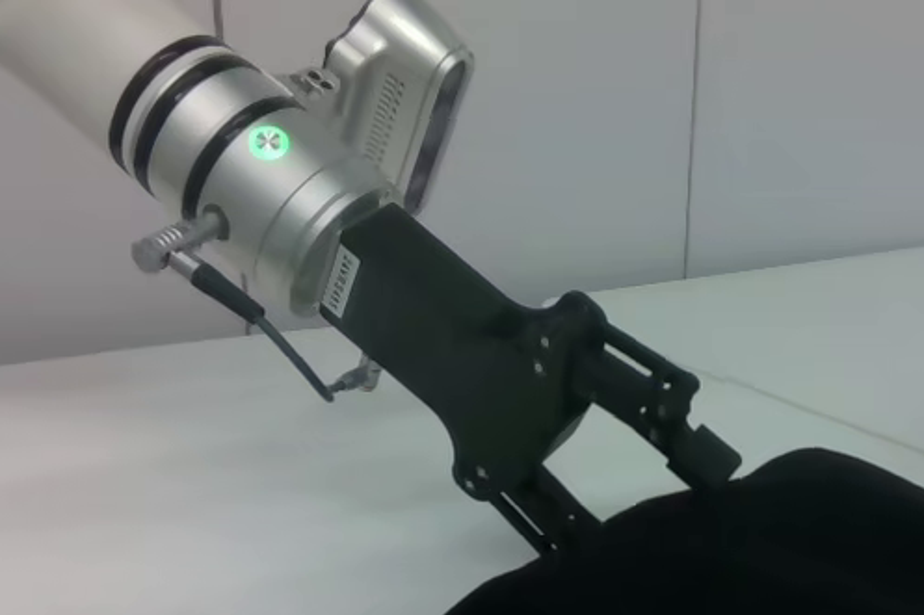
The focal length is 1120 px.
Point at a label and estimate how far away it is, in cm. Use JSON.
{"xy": [339, 288], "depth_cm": 40.5}
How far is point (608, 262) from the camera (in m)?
0.99
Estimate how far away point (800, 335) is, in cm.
81.3
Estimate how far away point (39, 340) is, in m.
0.79
